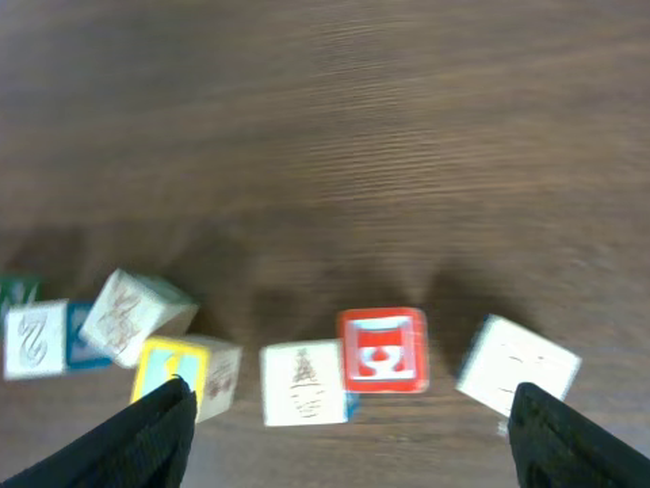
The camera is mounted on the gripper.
Question: Suppose I flip the picture like a mirror. Where does the pale block near (x=513, y=358) land relative to the red-faced block near (x=385, y=353): right or left?
Answer: left

Question: After giving the photo a quarter turn to the right, is the gripper above or below the pale block near (x=513, y=358)?
Answer: above

